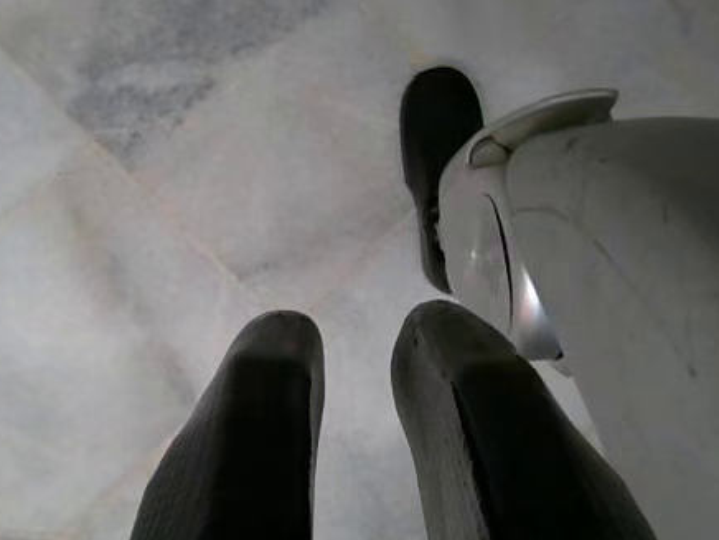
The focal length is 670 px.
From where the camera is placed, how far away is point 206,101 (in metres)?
0.609

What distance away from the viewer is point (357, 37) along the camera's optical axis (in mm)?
599

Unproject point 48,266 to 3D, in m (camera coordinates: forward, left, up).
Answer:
(0.645, 0.306, 0.004)

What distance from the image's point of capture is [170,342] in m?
0.659

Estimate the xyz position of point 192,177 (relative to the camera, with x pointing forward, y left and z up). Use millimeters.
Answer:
(623, 156, 86)

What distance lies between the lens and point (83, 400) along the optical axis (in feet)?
2.214

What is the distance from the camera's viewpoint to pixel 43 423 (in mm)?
681

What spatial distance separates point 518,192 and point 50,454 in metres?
0.642

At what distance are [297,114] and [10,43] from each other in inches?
10.66

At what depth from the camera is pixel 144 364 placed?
66.5 centimetres

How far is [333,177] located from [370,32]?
5.11 inches

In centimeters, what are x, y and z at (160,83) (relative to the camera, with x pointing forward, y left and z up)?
(60.5, 18.0, 16.9)

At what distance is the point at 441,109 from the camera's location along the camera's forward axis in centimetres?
59.2

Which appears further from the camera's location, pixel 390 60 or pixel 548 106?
pixel 390 60

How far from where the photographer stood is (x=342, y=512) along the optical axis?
0.695 m

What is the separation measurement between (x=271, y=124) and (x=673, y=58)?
353mm

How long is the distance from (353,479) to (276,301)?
0.202 m

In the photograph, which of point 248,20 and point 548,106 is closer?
point 548,106

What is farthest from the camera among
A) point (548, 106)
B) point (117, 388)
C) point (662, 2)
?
point (117, 388)

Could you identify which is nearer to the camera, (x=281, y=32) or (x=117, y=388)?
(x=281, y=32)

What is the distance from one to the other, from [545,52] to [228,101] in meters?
0.281

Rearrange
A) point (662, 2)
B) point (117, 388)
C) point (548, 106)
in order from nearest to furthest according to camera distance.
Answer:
point (548, 106), point (662, 2), point (117, 388)

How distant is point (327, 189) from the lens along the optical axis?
2.050 ft
